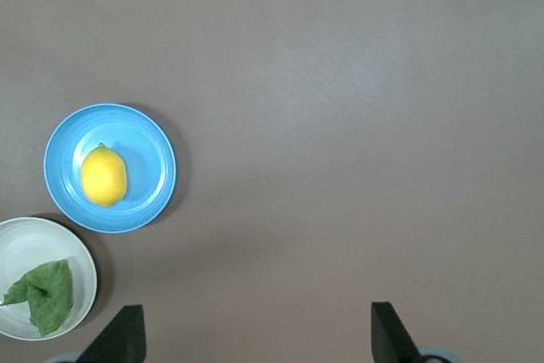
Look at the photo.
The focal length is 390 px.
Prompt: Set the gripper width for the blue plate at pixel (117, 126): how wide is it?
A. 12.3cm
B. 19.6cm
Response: B

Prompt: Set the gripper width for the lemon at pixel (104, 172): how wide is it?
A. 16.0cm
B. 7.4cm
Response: B

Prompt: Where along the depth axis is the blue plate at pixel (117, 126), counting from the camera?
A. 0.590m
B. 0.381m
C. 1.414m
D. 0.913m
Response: A

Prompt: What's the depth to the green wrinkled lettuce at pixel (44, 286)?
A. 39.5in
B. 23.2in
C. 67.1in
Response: B

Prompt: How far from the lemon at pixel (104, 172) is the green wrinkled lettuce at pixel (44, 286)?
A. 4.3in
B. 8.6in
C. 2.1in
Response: B

